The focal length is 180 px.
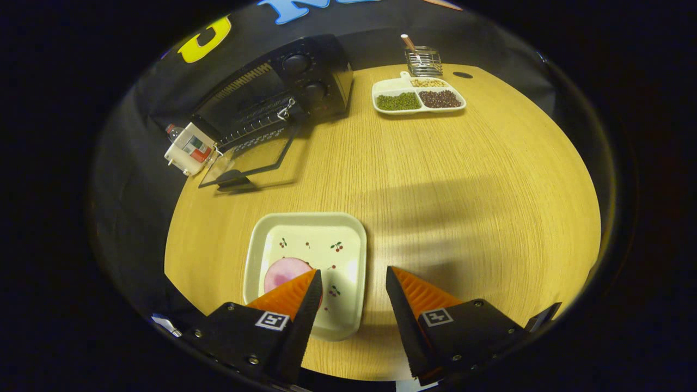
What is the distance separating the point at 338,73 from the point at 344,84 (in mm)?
33

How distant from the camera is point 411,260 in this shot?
138mm

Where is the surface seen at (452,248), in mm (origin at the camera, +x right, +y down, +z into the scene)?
(90, 49, 130)

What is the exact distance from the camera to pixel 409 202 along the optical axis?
165 mm

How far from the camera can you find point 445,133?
18.8 centimetres

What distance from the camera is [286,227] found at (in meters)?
0.20

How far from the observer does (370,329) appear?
0.377 feet

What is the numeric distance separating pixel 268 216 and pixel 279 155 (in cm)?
8.9

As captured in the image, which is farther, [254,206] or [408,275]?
[254,206]

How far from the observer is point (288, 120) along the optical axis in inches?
9.50

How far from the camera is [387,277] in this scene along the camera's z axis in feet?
0.43

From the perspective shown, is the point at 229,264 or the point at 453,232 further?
the point at 229,264

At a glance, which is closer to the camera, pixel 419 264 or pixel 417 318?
pixel 417 318

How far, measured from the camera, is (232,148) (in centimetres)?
28.7

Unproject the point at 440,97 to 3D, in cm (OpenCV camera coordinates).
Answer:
(14.5, -18.6, 20.7)

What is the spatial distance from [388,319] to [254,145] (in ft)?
1.09

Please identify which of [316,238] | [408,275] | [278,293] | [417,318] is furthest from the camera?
[316,238]

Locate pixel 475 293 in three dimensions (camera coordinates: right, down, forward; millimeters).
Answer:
(108, 92, 101)

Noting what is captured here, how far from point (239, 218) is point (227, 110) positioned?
1.039 feet

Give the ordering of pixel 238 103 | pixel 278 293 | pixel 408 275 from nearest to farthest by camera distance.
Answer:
pixel 278 293, pixel 408 275, pixel 238 103

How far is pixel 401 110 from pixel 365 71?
326mm

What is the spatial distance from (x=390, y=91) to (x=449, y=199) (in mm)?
238

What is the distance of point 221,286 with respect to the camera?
18.4 centimetres
